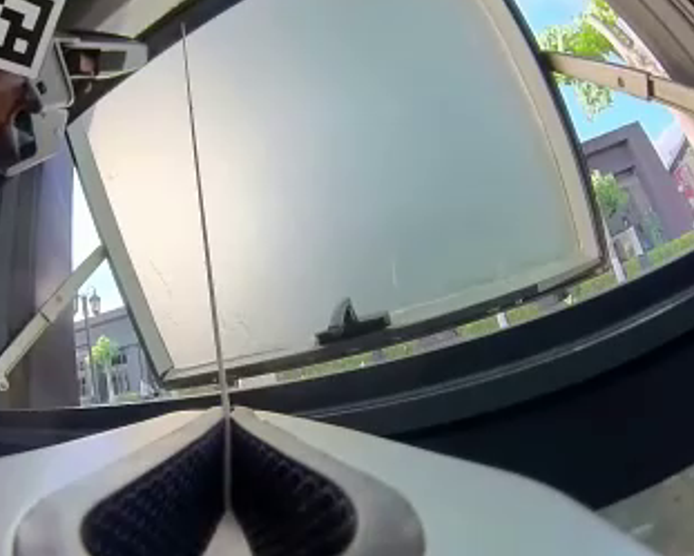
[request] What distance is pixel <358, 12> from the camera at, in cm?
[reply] Its depth is about 45.7 centimetres.
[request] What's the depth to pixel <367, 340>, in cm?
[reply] The depth is 54.2 centimetres.
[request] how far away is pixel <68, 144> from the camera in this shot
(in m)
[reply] About 0.495 metres from the camera.
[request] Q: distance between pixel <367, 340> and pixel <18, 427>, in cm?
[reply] Best guess: 47.4 centimetres.
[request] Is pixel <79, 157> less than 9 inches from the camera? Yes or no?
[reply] No
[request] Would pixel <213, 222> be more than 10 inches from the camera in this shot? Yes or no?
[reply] Yes
